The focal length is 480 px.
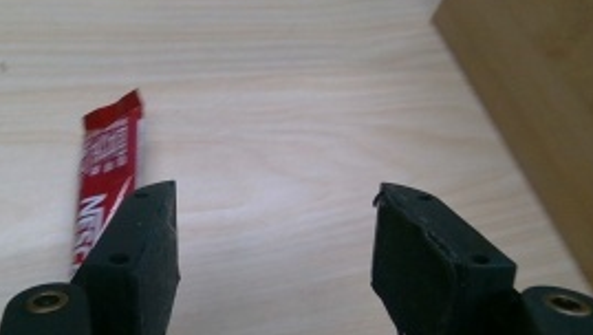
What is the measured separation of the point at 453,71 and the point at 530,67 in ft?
0.131

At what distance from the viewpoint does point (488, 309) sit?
0.075 metres

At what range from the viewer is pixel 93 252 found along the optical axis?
72 millimetres

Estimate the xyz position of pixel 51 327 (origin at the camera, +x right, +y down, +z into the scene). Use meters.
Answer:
(-0.033, 0.021, 0.059)

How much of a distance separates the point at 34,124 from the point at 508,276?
0.160m

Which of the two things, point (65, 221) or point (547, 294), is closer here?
point (547, 294)

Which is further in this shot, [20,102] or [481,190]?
[481,190]

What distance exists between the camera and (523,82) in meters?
0.202

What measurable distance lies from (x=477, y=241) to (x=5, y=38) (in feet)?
0.630

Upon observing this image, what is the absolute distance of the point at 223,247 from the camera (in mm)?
156

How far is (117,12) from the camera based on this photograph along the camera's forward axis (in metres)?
0.208

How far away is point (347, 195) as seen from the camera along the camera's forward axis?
180 mm

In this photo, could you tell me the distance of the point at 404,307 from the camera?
8.9 cm

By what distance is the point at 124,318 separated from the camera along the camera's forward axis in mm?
70

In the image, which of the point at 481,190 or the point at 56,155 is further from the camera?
the point at 481,190

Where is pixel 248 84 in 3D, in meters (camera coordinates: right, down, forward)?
(-0.021, -0.034, 0.200)

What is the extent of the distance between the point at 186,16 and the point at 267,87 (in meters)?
0.053

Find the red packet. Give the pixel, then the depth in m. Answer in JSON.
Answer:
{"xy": [104, 184], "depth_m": 0.148}
